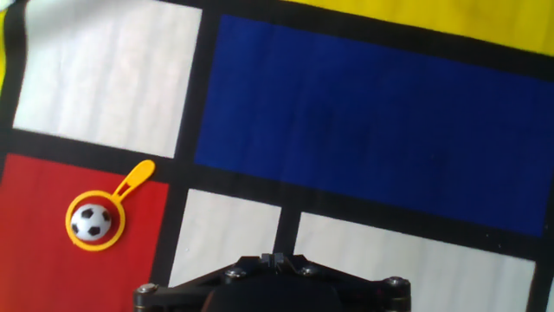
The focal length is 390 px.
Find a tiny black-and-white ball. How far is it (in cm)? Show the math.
Position in the image: (91, 219)
Opposite edges: (91, 204), (91, 240)
Apparent span = 240 - 204 = 36 px
True span: about 3.5 cm
Depth = focal length * true span / apparent span = 390 * 3.5 / 36 = 37.9 cm
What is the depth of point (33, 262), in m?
0.40
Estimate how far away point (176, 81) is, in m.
0.41
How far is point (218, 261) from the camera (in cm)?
39.9
